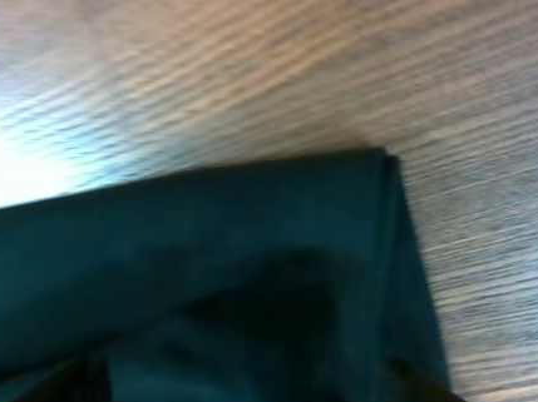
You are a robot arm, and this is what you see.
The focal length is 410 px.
**How deep is the black garment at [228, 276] relative to the fingertips, in the gripper's pointing direction? Round it. Answer in a sentence.**
That'd be 5 centimeters.

